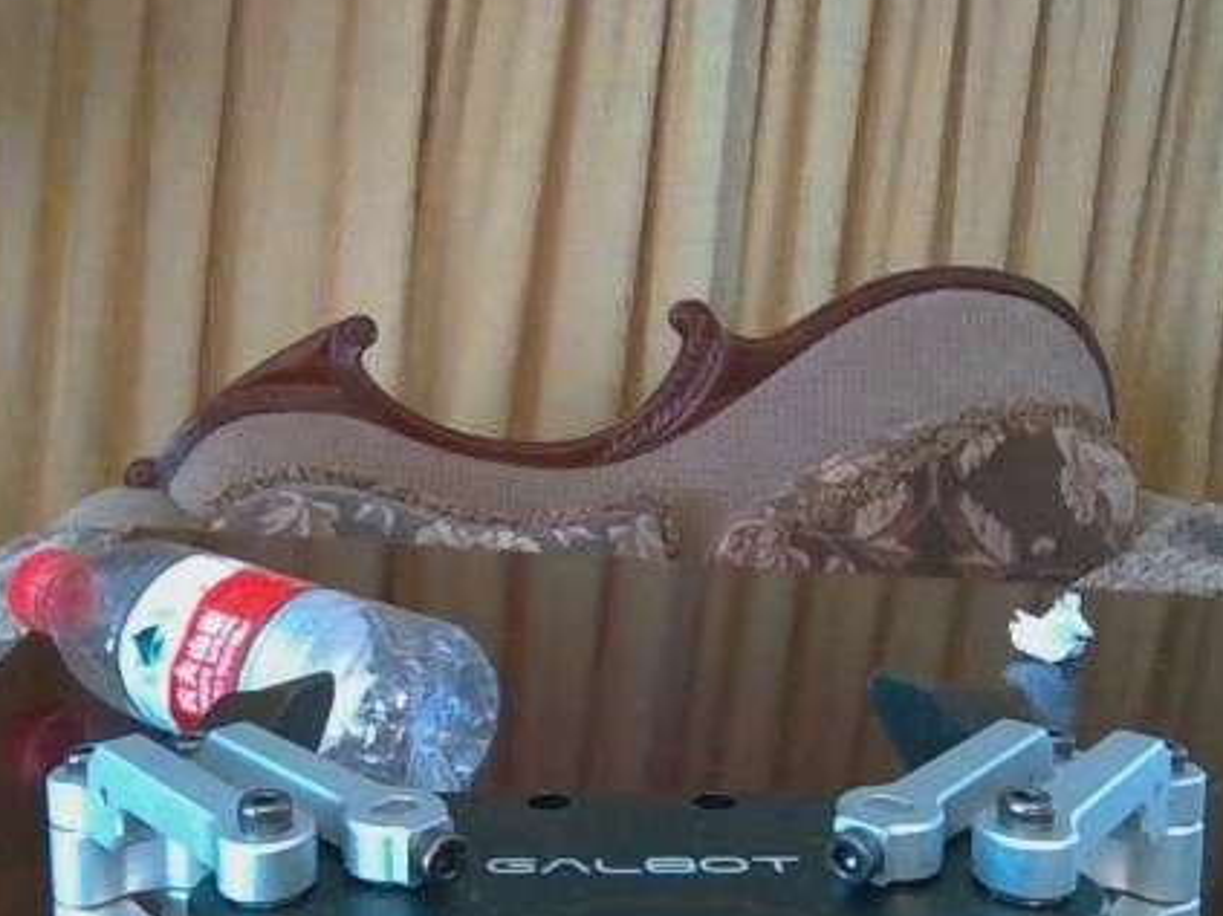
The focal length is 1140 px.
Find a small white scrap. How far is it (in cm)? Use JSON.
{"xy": [1053, 634], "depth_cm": 59.6}
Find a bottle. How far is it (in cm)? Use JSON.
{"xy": [160, 625], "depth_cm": 37.8}
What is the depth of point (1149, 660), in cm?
61.0
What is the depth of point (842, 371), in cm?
194.3
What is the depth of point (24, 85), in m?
2.212
